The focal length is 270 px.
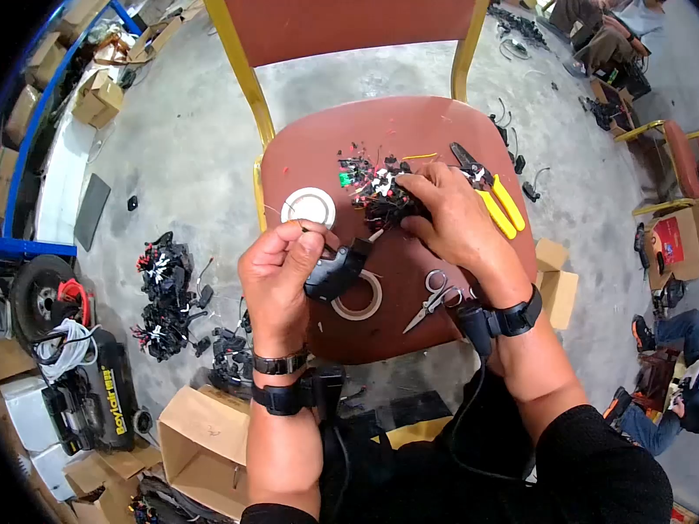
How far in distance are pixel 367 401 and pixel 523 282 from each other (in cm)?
69.3

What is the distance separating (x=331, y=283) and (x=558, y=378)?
293 millimetres

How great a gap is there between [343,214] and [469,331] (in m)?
0.218

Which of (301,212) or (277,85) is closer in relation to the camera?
(301,212)

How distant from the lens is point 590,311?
2.524 ft

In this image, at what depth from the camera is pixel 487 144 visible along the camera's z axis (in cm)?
35.4

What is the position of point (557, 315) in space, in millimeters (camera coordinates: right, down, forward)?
(673, 173, 667)

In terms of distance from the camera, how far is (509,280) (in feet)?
0.827

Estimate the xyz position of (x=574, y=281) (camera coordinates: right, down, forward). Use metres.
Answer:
(0.713, 0.062, 0.633)

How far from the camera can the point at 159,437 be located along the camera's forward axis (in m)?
0.501

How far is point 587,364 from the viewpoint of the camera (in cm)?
73.7

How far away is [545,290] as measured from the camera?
74.0 cm

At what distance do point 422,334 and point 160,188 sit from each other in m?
1.037

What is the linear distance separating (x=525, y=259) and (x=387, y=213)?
0.719 feet

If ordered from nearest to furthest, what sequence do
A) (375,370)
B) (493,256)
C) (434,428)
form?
(493,256) → (434,428) → (375,370)

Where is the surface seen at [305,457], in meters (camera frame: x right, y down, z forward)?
(-0.056, 0.222, 0.244)

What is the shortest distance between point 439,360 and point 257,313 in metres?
0.717

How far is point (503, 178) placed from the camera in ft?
1.135

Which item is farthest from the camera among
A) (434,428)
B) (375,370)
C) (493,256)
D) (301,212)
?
(375,370)

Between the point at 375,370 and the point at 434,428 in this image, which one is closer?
the point at 434,428

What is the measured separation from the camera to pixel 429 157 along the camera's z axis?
1.158ft

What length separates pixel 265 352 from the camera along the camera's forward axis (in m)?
0.238
